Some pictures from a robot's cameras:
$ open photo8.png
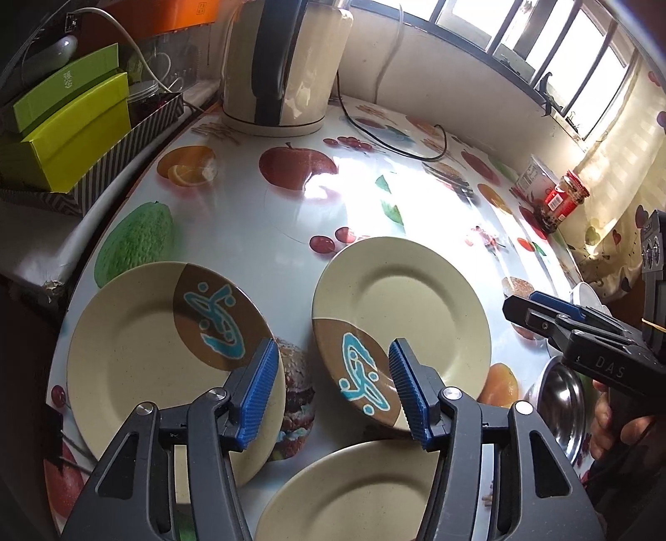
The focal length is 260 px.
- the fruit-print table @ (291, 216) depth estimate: 21.2 centimeters.
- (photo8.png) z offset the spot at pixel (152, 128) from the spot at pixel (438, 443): 16.3 centimeters.
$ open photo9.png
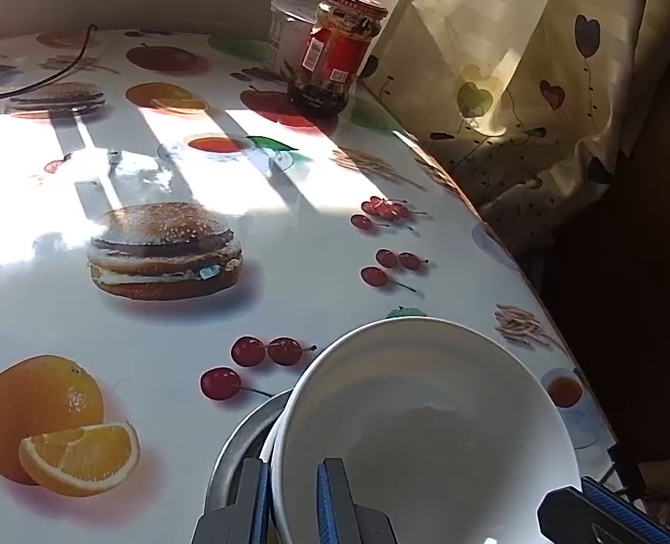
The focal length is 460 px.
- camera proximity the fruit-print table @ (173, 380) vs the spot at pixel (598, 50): The fruit-print table @ (173, 380).
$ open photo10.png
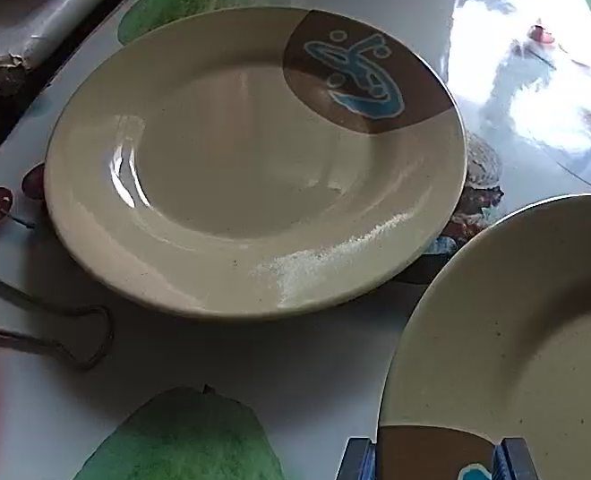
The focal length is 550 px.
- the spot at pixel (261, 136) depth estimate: 20.0 centimeters.
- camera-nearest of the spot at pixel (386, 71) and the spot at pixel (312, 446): The spot at pixel (312, 446).
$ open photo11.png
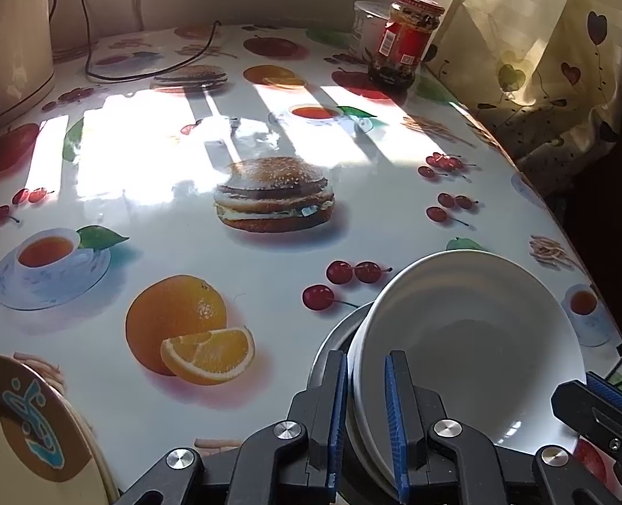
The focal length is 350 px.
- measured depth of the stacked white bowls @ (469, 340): 14.6 centimeters.
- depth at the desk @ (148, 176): 26.0 centimeters.
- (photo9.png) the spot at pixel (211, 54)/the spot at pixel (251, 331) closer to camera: The spot at pixel (251, 331).
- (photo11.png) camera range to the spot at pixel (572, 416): 10.4 centimeters.
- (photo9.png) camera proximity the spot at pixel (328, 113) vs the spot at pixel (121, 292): The spot at pixel (121, 292).
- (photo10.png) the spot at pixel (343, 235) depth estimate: 17.1 centimeters.
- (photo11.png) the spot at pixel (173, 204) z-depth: 24.8 centimeters.
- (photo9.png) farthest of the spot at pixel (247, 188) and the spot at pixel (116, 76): The spot at pixel (116, 76).
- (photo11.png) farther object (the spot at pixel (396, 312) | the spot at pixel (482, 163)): The spot at pixel (482, 163).
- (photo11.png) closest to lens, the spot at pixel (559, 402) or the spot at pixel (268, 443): The spot at pixel (268, 443).
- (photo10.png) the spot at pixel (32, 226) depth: 18.8 centimeters.
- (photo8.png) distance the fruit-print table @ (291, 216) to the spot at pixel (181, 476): 20.8 centimeters.
